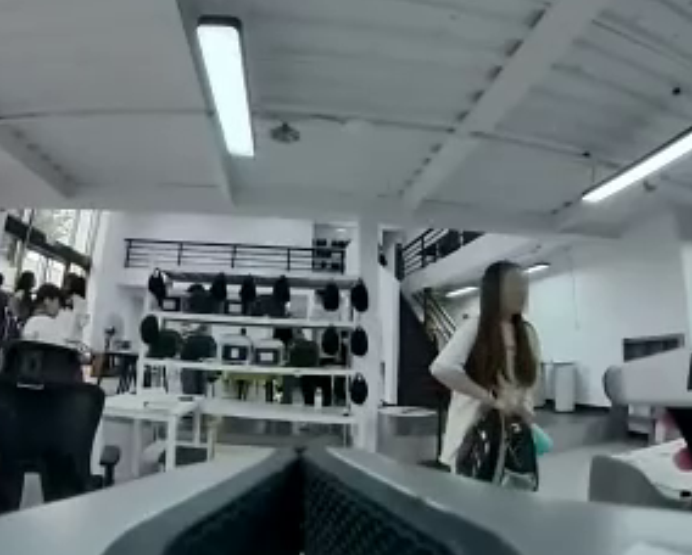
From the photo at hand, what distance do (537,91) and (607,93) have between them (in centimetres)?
56.6

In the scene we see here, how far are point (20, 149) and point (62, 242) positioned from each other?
237.3 cm

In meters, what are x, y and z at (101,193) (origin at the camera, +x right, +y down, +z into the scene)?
(-2.652, -0.923, 3.418)

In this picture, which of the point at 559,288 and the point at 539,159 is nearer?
the point at 539,159

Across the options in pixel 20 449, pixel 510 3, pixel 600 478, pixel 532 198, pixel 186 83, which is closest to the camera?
pixel 20 449

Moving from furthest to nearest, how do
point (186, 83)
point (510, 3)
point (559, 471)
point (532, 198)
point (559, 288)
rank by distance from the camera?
point (559, 288) > point (532, 198) > point (559, 471) > point (186, 83) > point (510, 3)

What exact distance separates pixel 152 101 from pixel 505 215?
4.00 metres

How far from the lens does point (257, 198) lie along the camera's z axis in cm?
381.2

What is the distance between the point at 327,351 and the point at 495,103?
2.36 metres

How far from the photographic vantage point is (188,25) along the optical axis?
1494mm

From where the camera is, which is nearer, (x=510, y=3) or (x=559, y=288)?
(x=510, y=3)

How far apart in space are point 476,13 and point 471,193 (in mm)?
2462

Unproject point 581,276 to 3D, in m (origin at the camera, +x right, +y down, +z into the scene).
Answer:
(3.677, -0.007, 5.314)

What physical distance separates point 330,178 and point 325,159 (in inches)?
15.49

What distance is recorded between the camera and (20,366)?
99.9 centimetres

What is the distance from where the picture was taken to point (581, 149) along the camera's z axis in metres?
3.03

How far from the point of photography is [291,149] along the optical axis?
10.256 feet

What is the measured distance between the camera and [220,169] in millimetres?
3030

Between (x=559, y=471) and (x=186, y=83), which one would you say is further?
(x=559, y=471)

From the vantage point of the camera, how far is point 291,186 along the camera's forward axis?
3834 mm

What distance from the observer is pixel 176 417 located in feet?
6.62

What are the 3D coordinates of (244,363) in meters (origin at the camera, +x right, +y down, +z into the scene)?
(-0.884, 0.773, 3.110)

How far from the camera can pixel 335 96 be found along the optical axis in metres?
2.42
